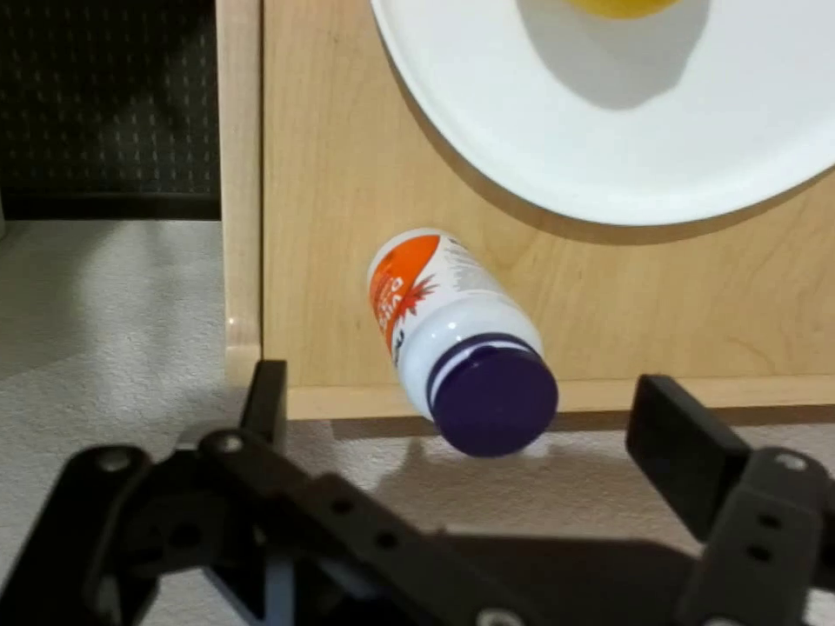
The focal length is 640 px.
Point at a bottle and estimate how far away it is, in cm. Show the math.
Pixel: (459, 333)
Edges: (405, 389), (510, 298)
Apparent span = sqrt((510 - 405)^2 + (389 - 298)^2) = 139 px
True span: about 4.9 cm
Distance = focal length * true span / apparent span = 640 * 4.9 / 139 = 22.6 cm
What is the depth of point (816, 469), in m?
0.115
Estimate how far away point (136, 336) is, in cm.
60.6
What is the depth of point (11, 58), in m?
0.887
